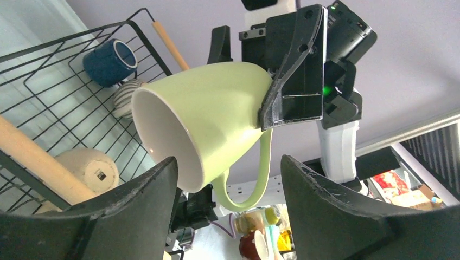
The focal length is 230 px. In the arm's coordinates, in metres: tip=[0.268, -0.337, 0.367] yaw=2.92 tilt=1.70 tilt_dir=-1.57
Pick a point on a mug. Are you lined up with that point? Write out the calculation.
Mug: at (195, 108)
Going straight down, the gripper lands at: (224, 160)
Gap right in the picture ≈ -0.038 m
Gap up in the picture ≈ 0.009 m
Picture right, in the arm's axes = (cos(yaw), sin(yaw)) = (cos(2.92), sin(2.92)) = (-0.976, 0.220)
Picture up, in the arm's axes = (-sin(yaw), cos(yaw)) = (-0.220, -0.976)
Move = gap right × picture right + gap up × picture up = -0.038 × (-0.976, 0.220) + 0.009 × (-0.220, -0.976) = (0.035, -0.017) m
Goal = tip + move = (0.268, -0.337) + (0.035, -0.017) = (0.303, -0.354) m
Length of the move = √(0.035² + (-0.017)²) = 0.039 m
Lined up (within 0.02 m)? 0.039 ≥ 0.02, so no
